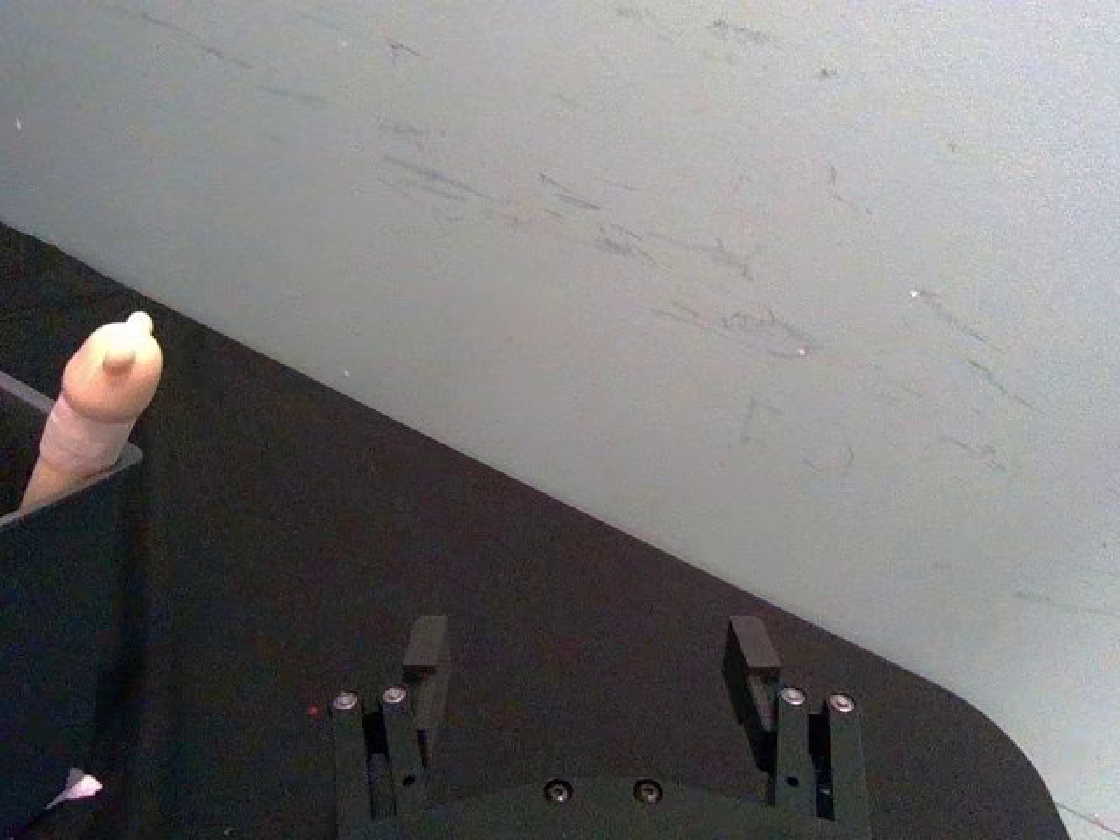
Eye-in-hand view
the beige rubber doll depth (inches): 6
